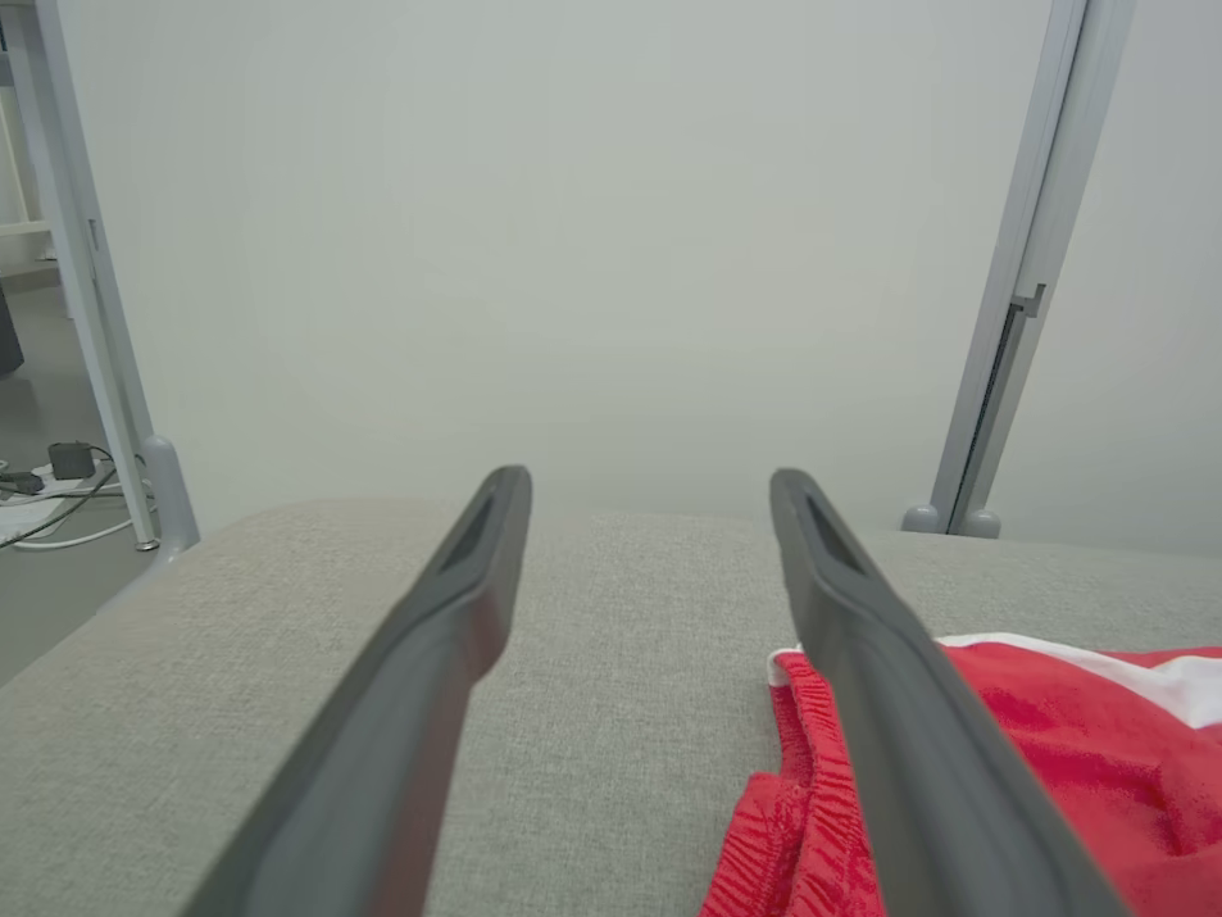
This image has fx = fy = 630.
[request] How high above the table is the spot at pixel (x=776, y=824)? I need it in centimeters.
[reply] 3.0 cm
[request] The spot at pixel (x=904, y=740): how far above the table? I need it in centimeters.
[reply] 16.2 cm
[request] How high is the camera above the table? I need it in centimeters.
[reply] 21.3 cm
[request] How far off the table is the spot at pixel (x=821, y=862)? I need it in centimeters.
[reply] 3.6 cm
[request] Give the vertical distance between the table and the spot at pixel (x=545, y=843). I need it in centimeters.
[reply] 0.0 cm
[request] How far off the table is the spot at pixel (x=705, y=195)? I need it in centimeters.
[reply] 20.8 cm
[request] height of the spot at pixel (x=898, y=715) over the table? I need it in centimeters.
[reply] 16.3 cm
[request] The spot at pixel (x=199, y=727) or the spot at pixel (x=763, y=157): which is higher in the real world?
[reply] The spot at pixel (x=763, y=157)
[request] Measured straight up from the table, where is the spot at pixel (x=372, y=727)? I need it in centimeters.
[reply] 16.3 cm
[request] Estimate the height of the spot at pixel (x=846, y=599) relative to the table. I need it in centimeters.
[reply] 16.6 cm
